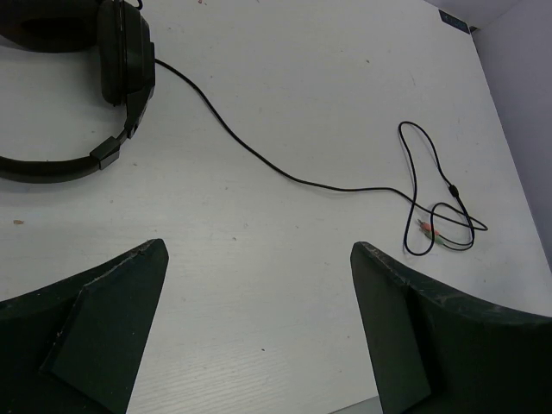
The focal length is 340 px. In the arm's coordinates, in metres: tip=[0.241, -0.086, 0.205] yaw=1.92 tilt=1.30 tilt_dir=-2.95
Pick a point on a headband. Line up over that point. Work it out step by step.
Headband: at (52, 164)
Where the gripper would land: (160, 295)
Error right in the image ≈ -0.102 m
Error up in the image ≈ 0.093 m
Image right, in the arm's axes = (cos(yaw), sin(yaw)) = (cos(1.92), sin(1.92)) = (-0.342, 0.940)
Image up, in the arm's axes = (-sin(yaw), cos(yaw)) = (-0.940, -0.342)
Move = error right · image right + error up · image up = -0.102 · (-0.342, 0.940) + 0.093 · (-0.940, -0.342) = (-0.053, -0.128) m
Target = tip + move = (0.241, -0.086) + (-0.053, -0.128) = (0.188, -0.214) m
Distance to move = √((-0.053)² + (-0.128)²) = 0.139 m
Already lined up (within 0.02 m)? 0.139 ≥ 0.02, so no
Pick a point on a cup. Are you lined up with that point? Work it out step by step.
Cup: at (125, 52)
Where the gripper would land: (160, 295)
Error right in the image ≈ -0.068 m
Error up in the image ≈ 0.181 m
Image right, in the arm's axes = (cos(yaw), sin(yaw)) = (cos(1.92), sin(1.92)) = (-0.342, 0.940)
Image up, in the arm's axes = (-sin(yaw), cos(yaw)) = (-0.940, -0.342)
Move = error right · image right + error up · image up = -0.068 · (-0.342, 0.940) + 0.181 · (-0.940, -0.342) = (-0.147, -0.126) m
Target = tip + move = (0.241, -0.086) + (-0.147, -0.126) = (0.094, -0.212) m
Distance to move = √((-0.147)² + (-0.126)²) = 0.194 m
Lined up (within 0.02 m)? 0.194 ≥ 0.02, so no
